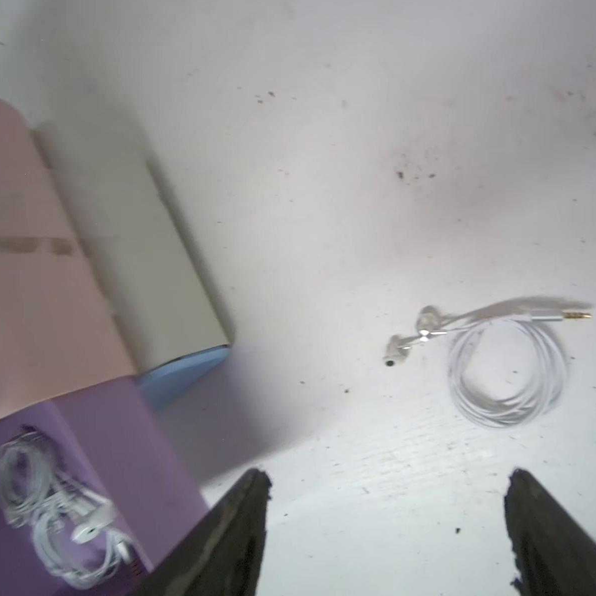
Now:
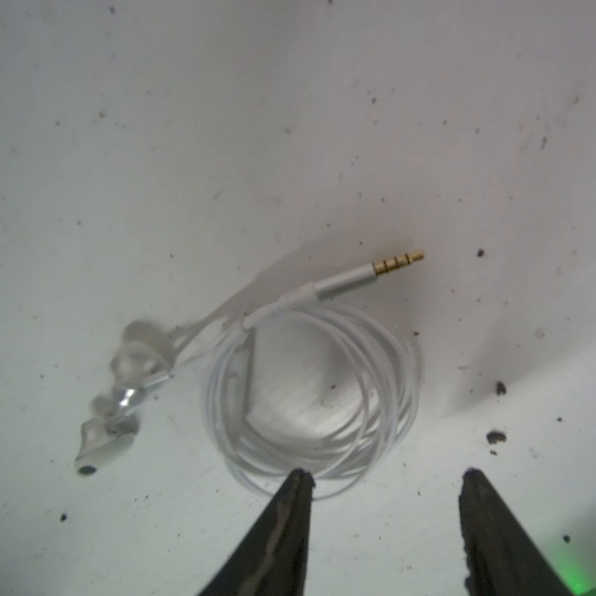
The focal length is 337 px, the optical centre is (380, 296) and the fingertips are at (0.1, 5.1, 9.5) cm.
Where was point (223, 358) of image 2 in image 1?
[469, 335]
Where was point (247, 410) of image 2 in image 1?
[465, 367]
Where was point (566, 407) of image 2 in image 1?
out of view
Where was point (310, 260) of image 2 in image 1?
[526, 303]
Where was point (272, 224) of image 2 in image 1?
[516, 280]
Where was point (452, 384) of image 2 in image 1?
[586, 395]
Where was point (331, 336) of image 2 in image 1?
[524, 343]
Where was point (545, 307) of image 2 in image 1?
out of view
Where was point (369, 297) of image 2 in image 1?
[553, 329]
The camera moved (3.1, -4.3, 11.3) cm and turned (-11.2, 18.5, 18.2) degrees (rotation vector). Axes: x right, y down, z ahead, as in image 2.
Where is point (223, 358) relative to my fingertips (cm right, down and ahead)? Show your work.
In image 1: (469, 335)
Lens distortion: small
With the camera's turn undone = (469, 335) rotated by (11.2, -18.5, -18.2) degrees = (357, 257)
Disparity in x = 357 − 223 = 134 px
Pixels from centre = 357 − 380 = -23 px
Depth = (focal length × move right − pixels from centre × move ahead) ÷ disparity = (337 × 3.1 − (-23) × 11.3) ÷ 134 = (1044.7 − (-259.9)) ÷ 134 = 1304.6 ÷ 134 = 9.7 cm
Right of the camera = (x − centre x) × depth ÷ focal length = (223 − 380) × 9.7 ÷ 337 = -4.5 cm
Down from the camera = (y − centre y) × depth ÷ focal length = (358 − 296) × 9.7 ÷ 337 = 1.8 cm
From the fingertips = (right, down, depth) − fingertips = (-4.5, 1.8, 9.7) − (0.1, 5.1, 9.5) = (-4.6, -3.3, 0.2) cm
Would the fingertips close on that exact spot? no
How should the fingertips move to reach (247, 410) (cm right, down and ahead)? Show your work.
In image 1: (465, 367)
Lens distortion: small
With the camera's turn undone = (465, 367) rotated by (11.2, -18.5, -18.2) degrees = (362, 288)
Disparity in y = 288 − 410 = -122 px
Pixels from centre = 288 − 296 = -8 px
Depth = (focal length × move down − pixels from centre × move ahead) ÷ disparity = (337 × (-4.3) − (-8) × 11.3) ÷ (-122) = (-1449.1 − (-90.4)) ÷ (-122) = -1358.7 ÷ (-122) = 11.1 cm
Right of the camera ≈ -4.4 cm
Down from the camera ≈ 3.5 cm
From the fingertips = (right, down, depth) − fingertips = (-4.4, 3.5, 11.1) − (0.1, 5.1, 9.5) = (-4.5, -1.6, 1.6) cm
Would the fingertips close on that exact spot? no
